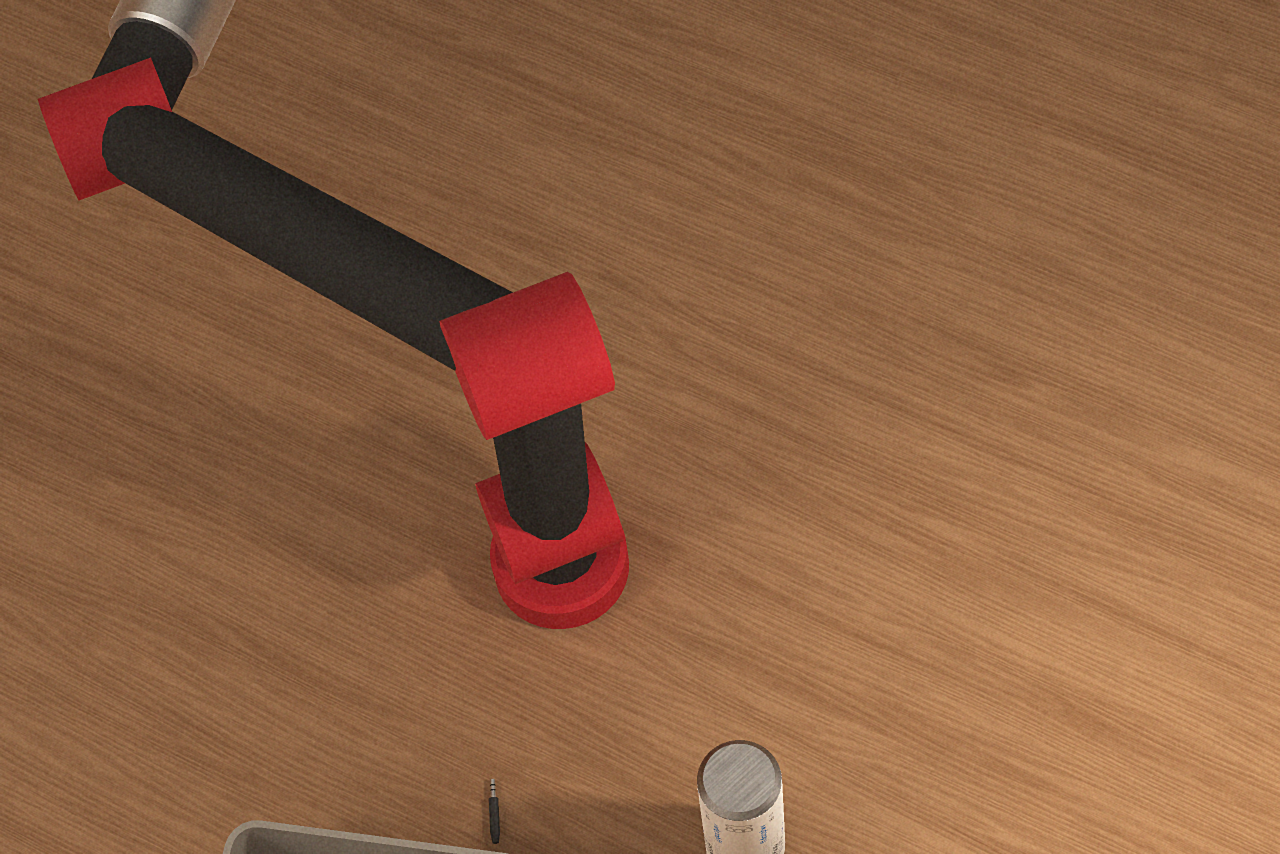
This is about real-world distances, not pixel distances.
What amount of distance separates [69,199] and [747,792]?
0.76 meters

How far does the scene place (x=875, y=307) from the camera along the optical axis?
1918 millimetres

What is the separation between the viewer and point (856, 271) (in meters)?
1.93

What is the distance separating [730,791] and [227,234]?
0.47 metres

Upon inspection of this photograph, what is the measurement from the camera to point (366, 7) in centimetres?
207.8

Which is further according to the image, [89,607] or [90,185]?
[89,607]

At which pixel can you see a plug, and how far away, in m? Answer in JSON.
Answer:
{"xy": [494, 813], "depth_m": 1.748}

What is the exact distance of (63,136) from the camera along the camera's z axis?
1.69m

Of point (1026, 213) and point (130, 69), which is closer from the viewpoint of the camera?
point (130, 69)

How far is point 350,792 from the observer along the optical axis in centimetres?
176.9

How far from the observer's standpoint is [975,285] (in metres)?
1.92

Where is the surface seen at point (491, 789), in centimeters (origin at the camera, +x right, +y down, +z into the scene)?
(-10.1, 24.6, 175.8)

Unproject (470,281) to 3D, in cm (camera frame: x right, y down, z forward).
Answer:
(-9.8, -8.4, 150.1)

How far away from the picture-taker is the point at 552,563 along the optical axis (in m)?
1.74

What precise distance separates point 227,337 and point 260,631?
24.4 cm

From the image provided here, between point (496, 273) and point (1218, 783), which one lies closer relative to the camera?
point (1218, 783)

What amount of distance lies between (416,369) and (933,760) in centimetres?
48.2

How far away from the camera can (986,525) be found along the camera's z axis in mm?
1830
